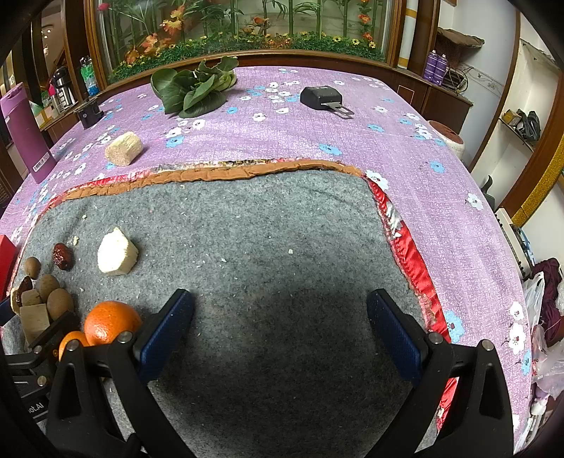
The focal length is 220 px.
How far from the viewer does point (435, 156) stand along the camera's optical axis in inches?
8.20

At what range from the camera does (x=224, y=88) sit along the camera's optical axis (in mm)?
328

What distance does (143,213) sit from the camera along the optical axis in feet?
0.48

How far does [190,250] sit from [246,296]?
48mm

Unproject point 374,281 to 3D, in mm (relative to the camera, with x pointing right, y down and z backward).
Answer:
(56, 29, -117)

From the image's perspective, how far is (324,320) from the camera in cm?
10.6

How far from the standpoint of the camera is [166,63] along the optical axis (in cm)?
83.3

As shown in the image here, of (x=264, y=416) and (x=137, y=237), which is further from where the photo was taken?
(x=137, y=237)

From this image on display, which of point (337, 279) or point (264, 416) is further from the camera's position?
point (337, 279)

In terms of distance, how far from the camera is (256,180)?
0.16 metres

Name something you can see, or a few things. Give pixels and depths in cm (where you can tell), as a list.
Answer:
- oranges (111,322): 7.3 cm
- leafy greens (194,88)

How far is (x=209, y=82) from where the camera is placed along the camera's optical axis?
0.24m

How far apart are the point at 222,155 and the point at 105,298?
155 millimetres

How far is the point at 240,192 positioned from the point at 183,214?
44mm

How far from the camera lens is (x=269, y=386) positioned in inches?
3.37

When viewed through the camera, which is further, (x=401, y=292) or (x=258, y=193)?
(x=258, y=193)

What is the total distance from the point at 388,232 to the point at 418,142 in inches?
7.30

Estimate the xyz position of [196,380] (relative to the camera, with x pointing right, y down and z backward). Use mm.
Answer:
(-42, 74, -85)
